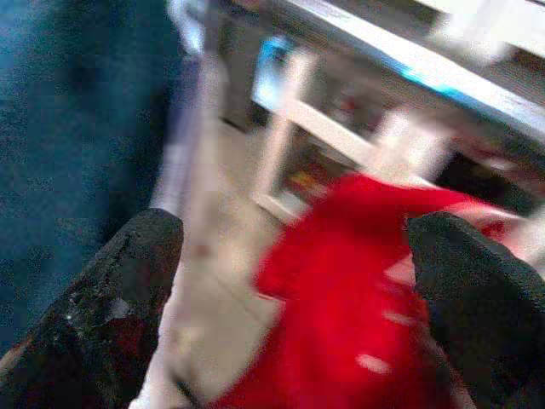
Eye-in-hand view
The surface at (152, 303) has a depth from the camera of 2.9in.
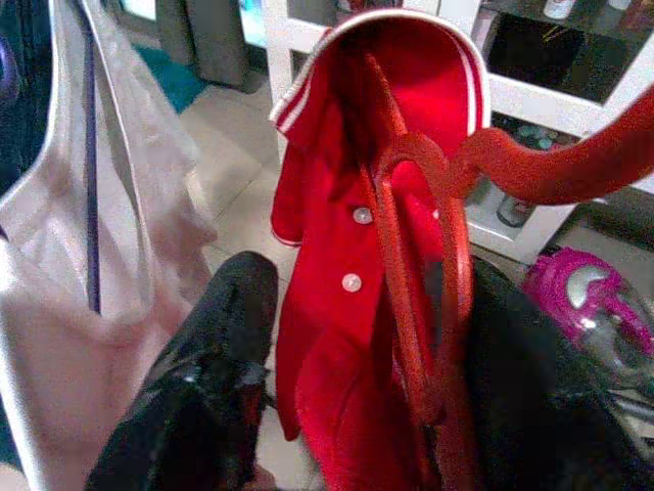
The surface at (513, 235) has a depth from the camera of 39.6in.
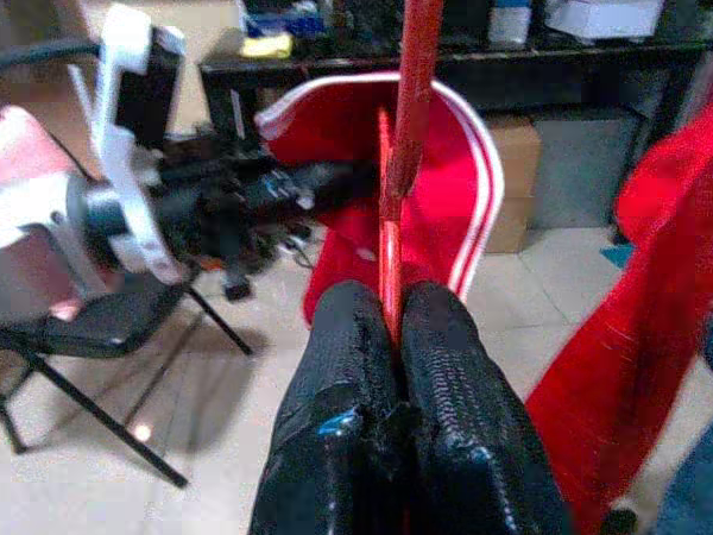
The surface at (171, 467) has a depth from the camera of 39.1in.
